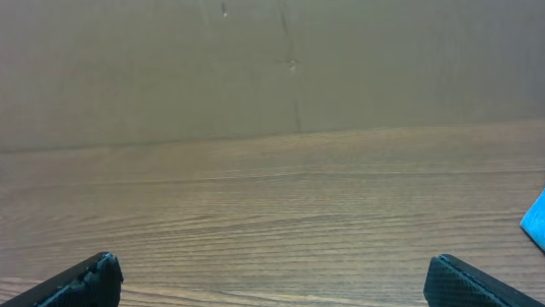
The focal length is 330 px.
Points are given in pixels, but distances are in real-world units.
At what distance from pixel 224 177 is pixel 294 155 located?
0.124 meters

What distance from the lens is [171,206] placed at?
47.9 centimetres

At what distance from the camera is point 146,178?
57.8 cm

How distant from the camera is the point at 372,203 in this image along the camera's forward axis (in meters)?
0.410

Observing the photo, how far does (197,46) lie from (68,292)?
1.906 ft

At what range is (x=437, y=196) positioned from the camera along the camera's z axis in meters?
0.401

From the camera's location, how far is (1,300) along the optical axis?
0.363 meters

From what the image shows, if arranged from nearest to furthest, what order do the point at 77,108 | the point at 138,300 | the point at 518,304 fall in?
the point at 518,304 < the point at 138,300 < the point at 77,108

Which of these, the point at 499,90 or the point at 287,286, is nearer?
the point at 287,286

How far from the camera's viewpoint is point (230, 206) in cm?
45.7

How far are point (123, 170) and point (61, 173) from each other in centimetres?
15.0

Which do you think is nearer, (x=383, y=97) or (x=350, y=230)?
(x=350, y=230)

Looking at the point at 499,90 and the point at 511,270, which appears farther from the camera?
the point at 499,90

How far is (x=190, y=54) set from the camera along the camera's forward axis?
1.999ft

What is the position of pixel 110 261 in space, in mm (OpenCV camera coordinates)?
(-44, 30, 90)

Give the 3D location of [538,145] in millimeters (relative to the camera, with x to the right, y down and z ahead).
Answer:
(377, -11, 462)

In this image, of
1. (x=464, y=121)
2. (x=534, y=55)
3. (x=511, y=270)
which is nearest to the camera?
(x=511, y=270)

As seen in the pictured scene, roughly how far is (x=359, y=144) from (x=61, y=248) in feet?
1.525

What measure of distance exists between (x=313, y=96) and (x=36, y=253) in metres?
0.483

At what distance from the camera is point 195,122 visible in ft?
2.225

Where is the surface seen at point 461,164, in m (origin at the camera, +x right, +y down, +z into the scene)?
(0.263, 0.015, 0.456)

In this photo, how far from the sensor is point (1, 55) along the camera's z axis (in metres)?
0.694

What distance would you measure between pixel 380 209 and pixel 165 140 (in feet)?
1.613
